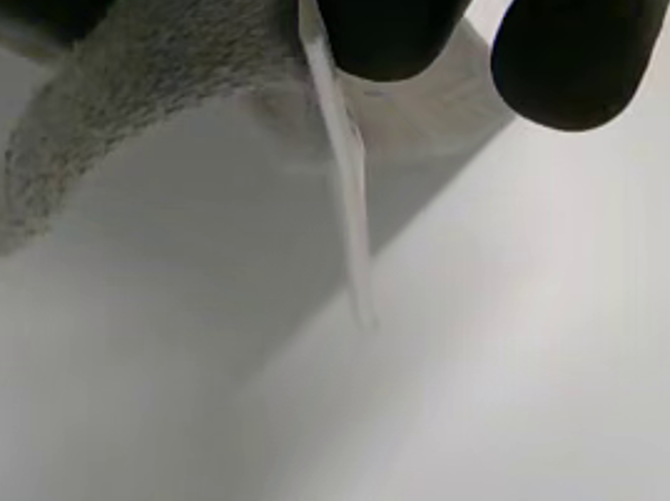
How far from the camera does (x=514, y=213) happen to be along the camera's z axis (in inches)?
15.36

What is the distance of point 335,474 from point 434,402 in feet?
0.157

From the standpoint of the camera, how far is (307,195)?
0.335m

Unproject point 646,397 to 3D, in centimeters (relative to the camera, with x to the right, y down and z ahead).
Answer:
(11.4, 5.3, 38.2)

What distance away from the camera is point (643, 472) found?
36.4 cm

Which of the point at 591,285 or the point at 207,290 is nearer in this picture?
the point at 207,290

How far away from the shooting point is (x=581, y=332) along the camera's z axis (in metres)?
0.378

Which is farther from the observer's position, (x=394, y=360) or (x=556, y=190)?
(x=556, y=190)

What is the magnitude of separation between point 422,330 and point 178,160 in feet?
0.324

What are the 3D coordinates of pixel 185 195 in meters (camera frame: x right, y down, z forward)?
(-0.047, -0.018, 0.308)

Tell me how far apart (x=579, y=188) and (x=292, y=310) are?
16.6 cm

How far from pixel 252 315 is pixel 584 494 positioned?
0.129 m

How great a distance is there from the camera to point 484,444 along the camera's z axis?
328 millimetres

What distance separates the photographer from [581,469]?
1.139 ft

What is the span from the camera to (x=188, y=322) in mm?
287

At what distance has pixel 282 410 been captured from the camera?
0.293m
